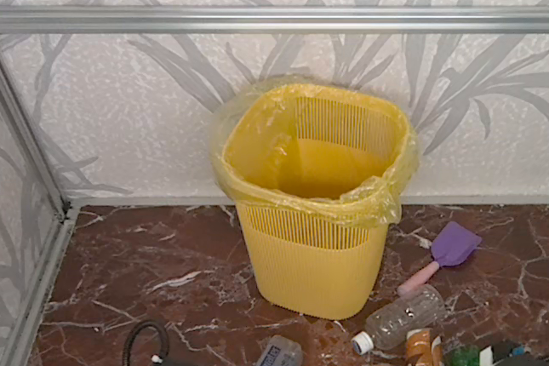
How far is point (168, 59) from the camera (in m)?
1.045
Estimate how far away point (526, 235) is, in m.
1.192
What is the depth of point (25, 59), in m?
1.036
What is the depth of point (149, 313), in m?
1.077
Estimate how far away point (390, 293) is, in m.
1.104
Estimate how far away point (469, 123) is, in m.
1.155
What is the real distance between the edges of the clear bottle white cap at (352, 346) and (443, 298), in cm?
17.5
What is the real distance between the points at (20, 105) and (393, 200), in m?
0.692
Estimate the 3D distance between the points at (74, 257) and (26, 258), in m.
0.099
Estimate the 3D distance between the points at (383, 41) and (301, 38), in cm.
13.4
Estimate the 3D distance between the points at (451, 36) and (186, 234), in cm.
59.8
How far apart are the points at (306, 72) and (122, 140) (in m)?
0.376
